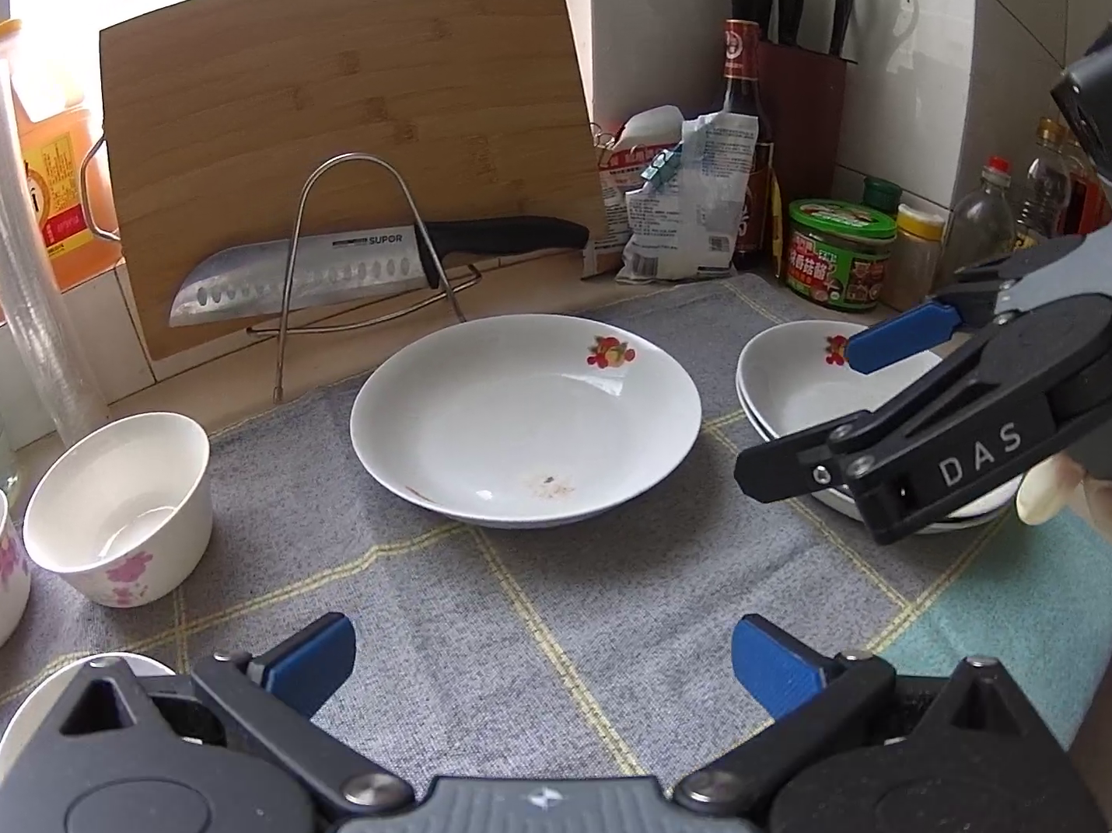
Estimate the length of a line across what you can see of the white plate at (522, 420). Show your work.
True size: about 17.7 cm
Edges: (351, 421), (700, 421)
Apparent size = 700 - 351 = 349 px
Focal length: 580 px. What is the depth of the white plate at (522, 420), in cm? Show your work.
Distance from the camera = focal length * true size / apparent size = 580 * 17.7 / 349 = 29.4 cm
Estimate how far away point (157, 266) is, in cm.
29.1
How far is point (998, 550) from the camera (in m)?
0.246
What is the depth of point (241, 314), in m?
0.328
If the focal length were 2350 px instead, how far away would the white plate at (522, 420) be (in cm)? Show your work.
Distance from the camera = focal length * true size / apparent size = 2350 * 17.7 / 349 = 119.2 cm
